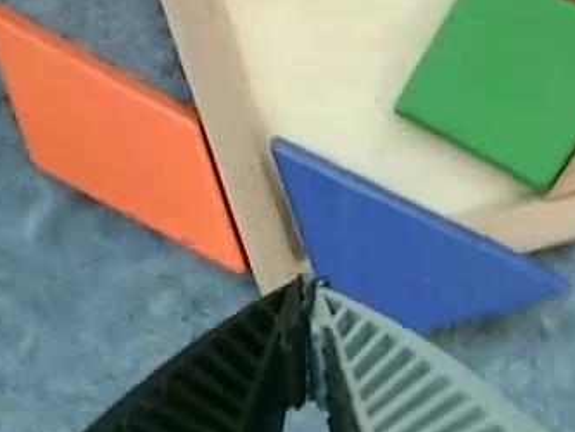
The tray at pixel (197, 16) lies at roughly 15.3cm from the camera.
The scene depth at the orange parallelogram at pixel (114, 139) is 16.1cm.
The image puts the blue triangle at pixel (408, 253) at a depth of 16.1cm.
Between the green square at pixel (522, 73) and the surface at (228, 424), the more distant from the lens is the green square at pixel (522, 73).
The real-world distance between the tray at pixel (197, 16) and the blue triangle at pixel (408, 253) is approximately 6.4cm.
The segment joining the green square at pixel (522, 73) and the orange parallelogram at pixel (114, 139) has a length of 8.2cm.
